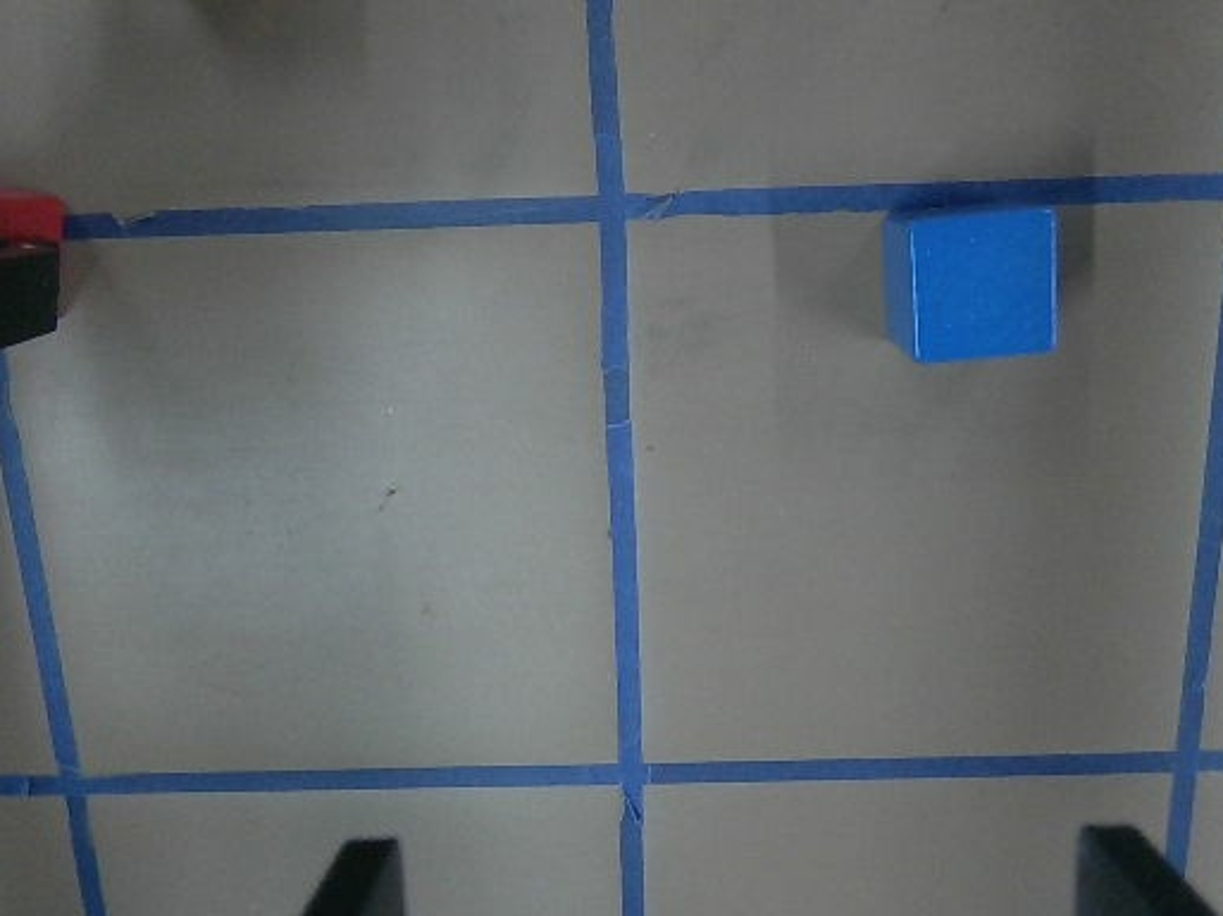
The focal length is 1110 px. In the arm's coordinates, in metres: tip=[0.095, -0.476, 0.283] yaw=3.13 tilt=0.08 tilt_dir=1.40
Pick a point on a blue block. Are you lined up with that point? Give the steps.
Blue block: at (971, 277)
Where the gripper would land: (695, 471)
Gap right in the picture ≈ 0.094 m
Gap up in the picture ≈ 0.075 m
Picture right, in the arm's axes = (cos(yaw), sin(yaw)) = (cos(3.13), sin(3.13)) = (-1.000, 0.012)
Picture up, in the arm's axes = (-sin(yaw), cos(yaw)) = (-0.012, -1.000)
Move = gap right × picture right + gap up × picture up = 0.094 × (-1.000, 0.012) + 0.075 × (-0.012, -1.000) = (-0.095, -0.074) m
Goal = tip + move = (0.095, -0.476) + (-0.095, -0.074) = (0.000, -0.550) m
Distance to move = √((-0.095)² + (-0.074)²) = 0.120 m
Lined up (within 0.02 m)? 0.120 ≥ 0.02, so no
